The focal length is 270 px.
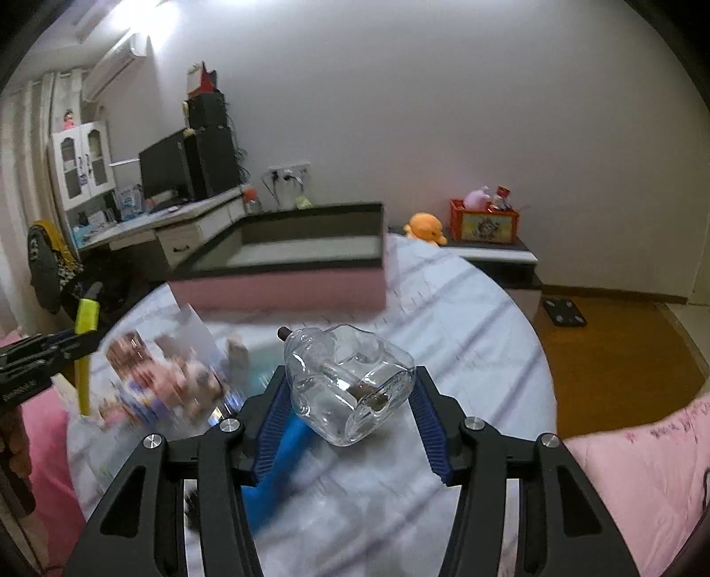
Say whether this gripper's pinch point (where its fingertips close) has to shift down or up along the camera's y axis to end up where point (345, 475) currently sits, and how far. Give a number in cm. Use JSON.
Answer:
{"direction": "down", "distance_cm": 6.6}

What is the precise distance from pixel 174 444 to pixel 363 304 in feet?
0.769

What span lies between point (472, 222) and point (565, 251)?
764 mm

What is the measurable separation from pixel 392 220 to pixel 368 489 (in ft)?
4.616

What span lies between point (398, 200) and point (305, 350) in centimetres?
137.2

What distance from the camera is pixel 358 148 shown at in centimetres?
121.9

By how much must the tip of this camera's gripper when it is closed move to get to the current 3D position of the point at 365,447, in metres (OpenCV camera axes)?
(0.009, 0.053, 0.027)

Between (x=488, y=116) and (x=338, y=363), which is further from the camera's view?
(x=488, y=116)

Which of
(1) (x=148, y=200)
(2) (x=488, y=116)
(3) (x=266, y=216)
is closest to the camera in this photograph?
(3) (x=266, y=216)

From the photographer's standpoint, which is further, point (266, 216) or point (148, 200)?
point (148, 200)

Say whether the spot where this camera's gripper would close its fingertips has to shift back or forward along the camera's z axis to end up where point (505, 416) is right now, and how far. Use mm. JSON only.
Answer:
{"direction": "forward", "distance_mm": 26}

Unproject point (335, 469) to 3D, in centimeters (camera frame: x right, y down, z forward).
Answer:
(-0.8, 10.0, 14.5)

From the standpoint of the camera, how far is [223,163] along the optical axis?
3.882ft

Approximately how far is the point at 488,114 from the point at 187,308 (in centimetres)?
146.8

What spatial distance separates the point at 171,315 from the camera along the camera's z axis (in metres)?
0.318

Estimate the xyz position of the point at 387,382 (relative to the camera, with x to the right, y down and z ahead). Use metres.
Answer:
(0.014, 0.029, 0.099)

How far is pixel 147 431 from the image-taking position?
13.7cm

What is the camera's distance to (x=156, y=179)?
51.20 inches

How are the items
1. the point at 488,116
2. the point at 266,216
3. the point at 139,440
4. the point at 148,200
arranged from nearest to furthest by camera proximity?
the point at 139,440 → the point at 266,216 → the point at 488,116 → the point at 148,200

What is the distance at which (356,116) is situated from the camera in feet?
3.683

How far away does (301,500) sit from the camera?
0.128 metres

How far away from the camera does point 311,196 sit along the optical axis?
1.410 m

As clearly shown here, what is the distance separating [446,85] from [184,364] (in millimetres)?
1467

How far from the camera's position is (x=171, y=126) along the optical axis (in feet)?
4.092

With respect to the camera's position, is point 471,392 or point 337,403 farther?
point 471,392

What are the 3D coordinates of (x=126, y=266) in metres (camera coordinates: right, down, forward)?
(-1.642, -0.279, 1.508)

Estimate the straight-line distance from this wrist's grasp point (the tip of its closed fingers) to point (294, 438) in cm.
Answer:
5.8
